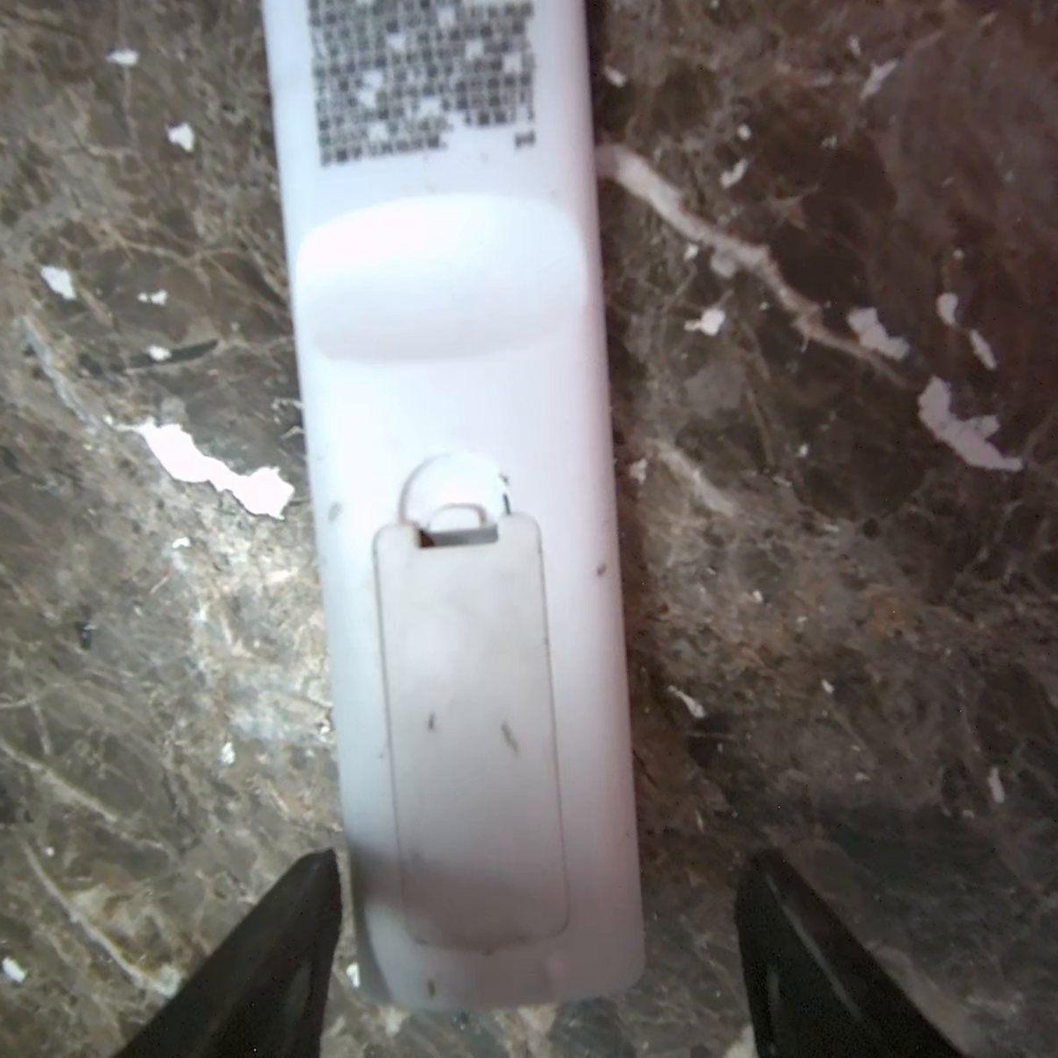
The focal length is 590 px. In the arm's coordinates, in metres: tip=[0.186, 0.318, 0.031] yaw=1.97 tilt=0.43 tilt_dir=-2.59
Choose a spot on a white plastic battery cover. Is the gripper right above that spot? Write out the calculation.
White plastic battery cover: pixel (427, 97)
Going straight down, the gripper lands at: (528, 888)
Gap right in the image ~ -0.014 m
Gap up in the image ~ 0.111 m
Image right, in the arm's axes = (cos(yaw), sin(yaw)) = (cos(1.97), sin(1.97)) = (-0.389, 0.921)
Image up, in the arm's axes = (-sin(yaw), cos(yaw)) = (-0.921, -0.389)
Move = gap right * image right + gap up * image up = -0.014 * (-0.389, 0.921) + 0.111 * (-0.921, -0.389) = (-0.097, -0.056) m
Target = tip + move = (0.186, 0.318) + (-0.097, -0.056) = (0.089, 0.262) m
Length of the move = sqrt((-0.097)**2 + (-0.056)**2) = 0.112 m
Lined up (within 0.02 m)? 0.112 >= 0.02, so no
